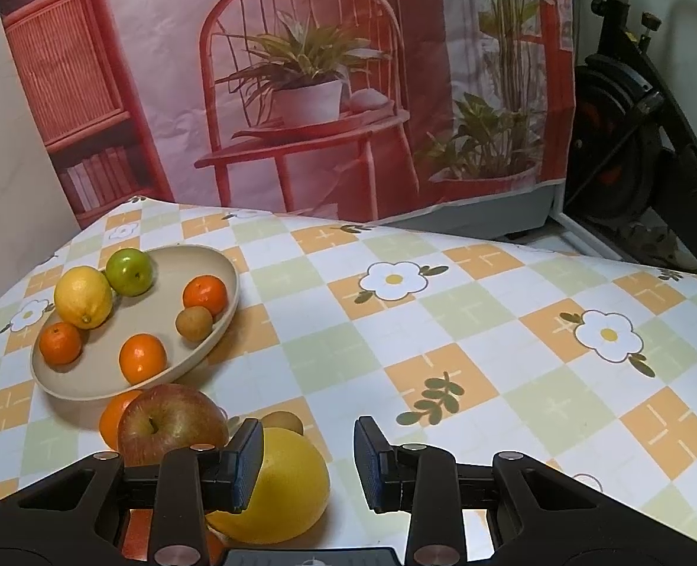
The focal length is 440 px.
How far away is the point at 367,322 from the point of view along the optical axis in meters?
0.331

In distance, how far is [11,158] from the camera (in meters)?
0.889

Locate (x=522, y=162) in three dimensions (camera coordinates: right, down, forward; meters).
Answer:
(0.466, -0.327, 1.084)

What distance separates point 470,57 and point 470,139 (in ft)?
0.670

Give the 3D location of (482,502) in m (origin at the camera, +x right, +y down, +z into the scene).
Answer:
(0.030, 0.046, 0.083)

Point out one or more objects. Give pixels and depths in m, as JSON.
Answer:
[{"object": "big yellow citrus", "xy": [278, 488], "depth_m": 0.175}, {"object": "plate", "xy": [92, 384], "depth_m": 0.301}, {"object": "apple", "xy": [172, 420], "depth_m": 0.204}]

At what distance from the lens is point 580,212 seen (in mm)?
1230

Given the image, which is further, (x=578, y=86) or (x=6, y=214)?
(x=578, y=86)

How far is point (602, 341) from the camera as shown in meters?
0.283

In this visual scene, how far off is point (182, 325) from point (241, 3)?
0.675 metres

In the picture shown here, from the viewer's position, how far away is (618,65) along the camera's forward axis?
0.905 meters

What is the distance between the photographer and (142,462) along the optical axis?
0.621 ft

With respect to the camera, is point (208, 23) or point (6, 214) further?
point (6, 214)

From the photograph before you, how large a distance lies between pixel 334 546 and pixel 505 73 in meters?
1.053

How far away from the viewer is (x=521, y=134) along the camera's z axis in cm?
103.5

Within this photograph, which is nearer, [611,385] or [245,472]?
[245,472]

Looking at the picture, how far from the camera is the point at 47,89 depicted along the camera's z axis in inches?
24.54

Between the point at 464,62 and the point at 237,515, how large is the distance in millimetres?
999
